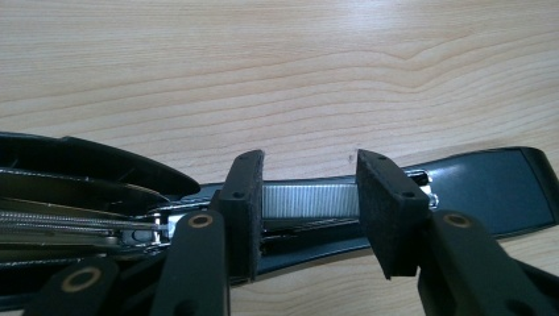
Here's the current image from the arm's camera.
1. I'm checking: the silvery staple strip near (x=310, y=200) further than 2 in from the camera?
Yes.
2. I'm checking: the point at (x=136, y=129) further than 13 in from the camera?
No.
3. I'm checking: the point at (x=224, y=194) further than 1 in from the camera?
Yes.
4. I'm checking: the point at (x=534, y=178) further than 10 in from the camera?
No.
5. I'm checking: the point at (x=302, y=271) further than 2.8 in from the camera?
Yes.
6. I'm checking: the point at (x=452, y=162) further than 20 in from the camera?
No.
